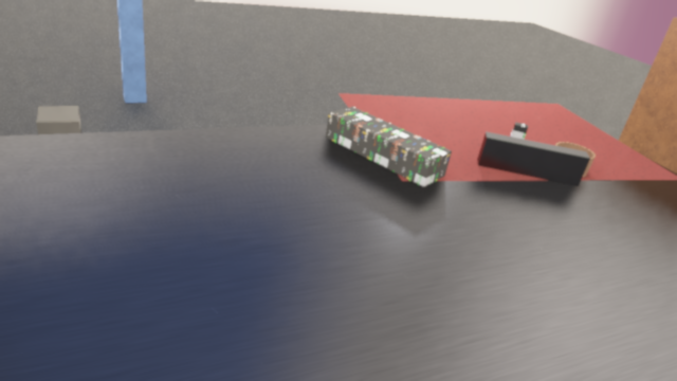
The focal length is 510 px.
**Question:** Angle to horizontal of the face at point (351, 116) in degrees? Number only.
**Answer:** 2

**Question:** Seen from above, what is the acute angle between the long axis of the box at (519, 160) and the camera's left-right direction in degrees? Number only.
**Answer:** 10

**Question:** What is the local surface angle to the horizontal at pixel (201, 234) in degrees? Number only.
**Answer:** 0

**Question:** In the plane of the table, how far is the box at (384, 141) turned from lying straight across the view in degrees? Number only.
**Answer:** 42

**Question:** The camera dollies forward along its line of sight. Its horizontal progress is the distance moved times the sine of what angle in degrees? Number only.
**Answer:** 61

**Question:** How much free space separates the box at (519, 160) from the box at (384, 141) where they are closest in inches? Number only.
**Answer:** 3.2

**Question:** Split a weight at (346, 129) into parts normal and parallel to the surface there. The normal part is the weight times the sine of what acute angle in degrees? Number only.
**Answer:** 0

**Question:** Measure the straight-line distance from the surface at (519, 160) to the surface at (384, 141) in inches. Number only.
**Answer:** 8.6

